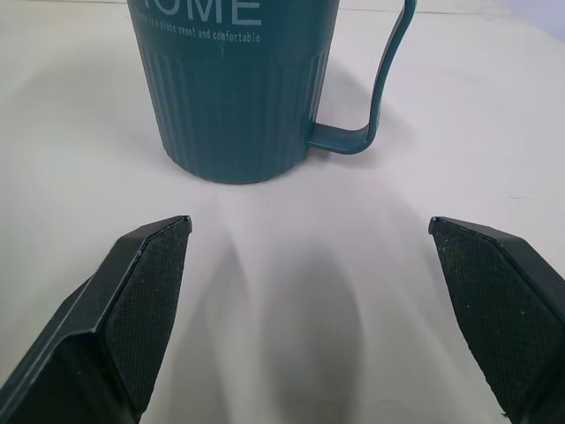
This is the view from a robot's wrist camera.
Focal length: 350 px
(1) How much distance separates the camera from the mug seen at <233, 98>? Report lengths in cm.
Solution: The mug seen at <233, 98> sits about 12.1 centimeters away.
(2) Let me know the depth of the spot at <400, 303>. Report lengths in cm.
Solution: 12.1 centimeters from the camera.
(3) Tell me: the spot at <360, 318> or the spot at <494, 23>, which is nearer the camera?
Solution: the spot at <360, 318>
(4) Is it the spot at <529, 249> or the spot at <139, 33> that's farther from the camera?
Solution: My answer is the spot at <139, 33>.
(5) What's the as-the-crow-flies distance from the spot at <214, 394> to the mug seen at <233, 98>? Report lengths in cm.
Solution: Estimated: 9.4 centimeters.
